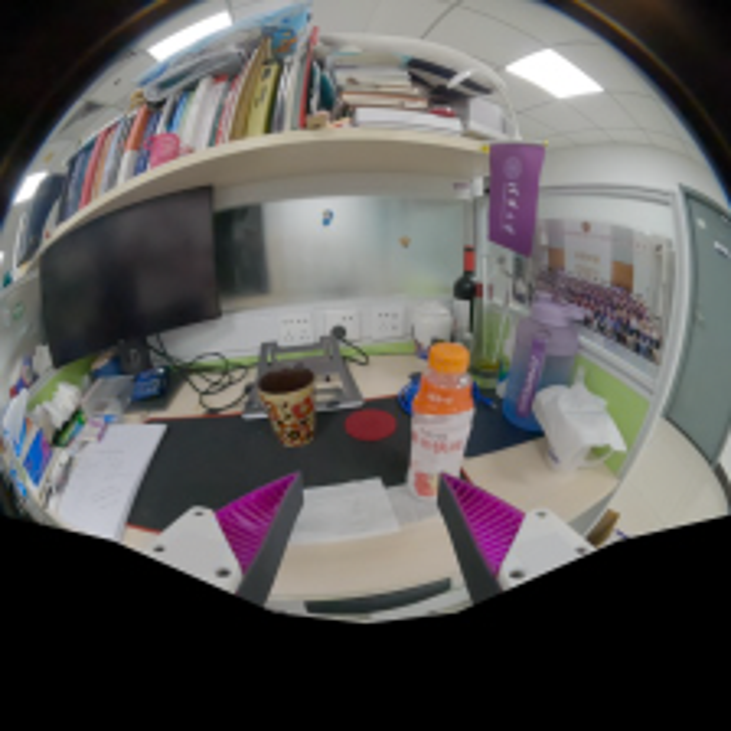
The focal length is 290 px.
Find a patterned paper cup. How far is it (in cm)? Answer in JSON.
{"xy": [292, 383], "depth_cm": 45.4}
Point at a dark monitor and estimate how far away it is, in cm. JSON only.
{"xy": [148, 269], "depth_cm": 47.0}
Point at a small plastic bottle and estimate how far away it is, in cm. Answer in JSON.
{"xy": [442, 406], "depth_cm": 25.1}
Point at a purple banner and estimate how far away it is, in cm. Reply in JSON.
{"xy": [513, 164], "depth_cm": 32.8}
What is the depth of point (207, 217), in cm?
49.3
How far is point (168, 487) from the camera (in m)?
0.319
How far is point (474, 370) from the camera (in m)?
0.591
